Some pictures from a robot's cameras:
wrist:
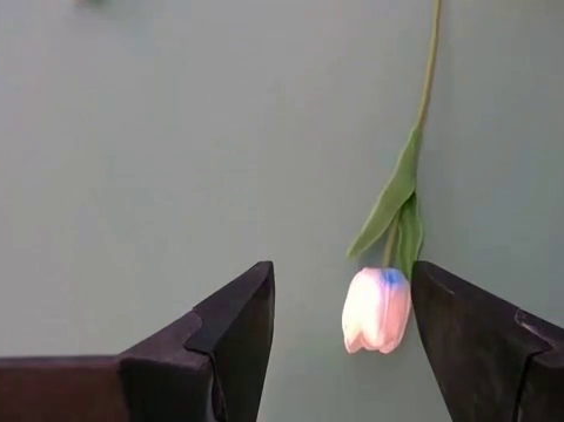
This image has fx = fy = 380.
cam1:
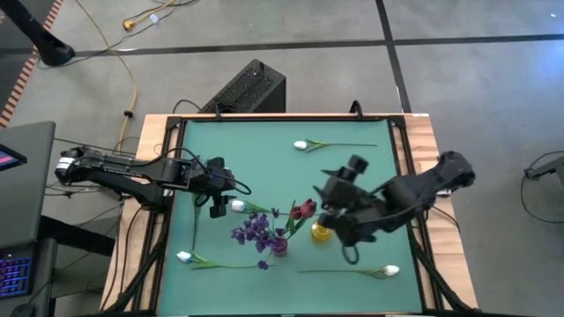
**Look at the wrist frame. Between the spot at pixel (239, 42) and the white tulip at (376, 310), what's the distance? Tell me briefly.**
Around 21.5 centimeters.

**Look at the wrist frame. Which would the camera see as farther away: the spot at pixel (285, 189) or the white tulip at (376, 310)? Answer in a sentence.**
The spot at pixel (285, 189) is farther.

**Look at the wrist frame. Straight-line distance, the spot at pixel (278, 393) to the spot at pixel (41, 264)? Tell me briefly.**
~17.9 centimeters

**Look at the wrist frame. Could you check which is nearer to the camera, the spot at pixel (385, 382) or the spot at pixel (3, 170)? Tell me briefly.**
the spot at pixel (385, 382)

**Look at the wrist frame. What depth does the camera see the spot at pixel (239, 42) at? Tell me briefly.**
Roughly 28.6 centimeters.

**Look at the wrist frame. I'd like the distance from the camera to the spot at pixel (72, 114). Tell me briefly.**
Around 29.2 centimeters.

